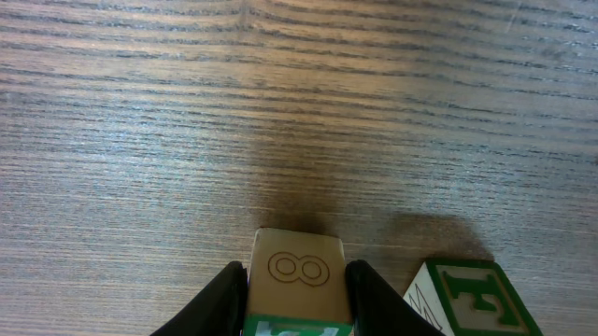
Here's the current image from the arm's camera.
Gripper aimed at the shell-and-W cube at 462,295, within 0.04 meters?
No.

